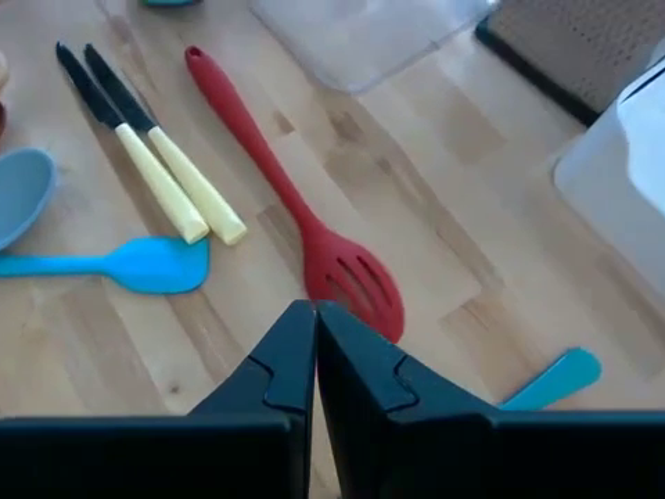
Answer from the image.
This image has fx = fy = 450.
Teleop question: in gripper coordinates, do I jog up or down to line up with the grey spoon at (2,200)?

down

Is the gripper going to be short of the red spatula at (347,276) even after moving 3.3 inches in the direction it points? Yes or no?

yes

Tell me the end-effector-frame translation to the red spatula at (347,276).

right: 1.3 inches; down: 2.6 inches; forward: 6.7 inches

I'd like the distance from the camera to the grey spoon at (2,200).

11.8 inches

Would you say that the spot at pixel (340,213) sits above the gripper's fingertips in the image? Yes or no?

yes

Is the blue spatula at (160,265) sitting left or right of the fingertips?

left

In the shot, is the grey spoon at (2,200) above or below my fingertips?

above

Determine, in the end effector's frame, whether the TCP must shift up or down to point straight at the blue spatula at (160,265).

down

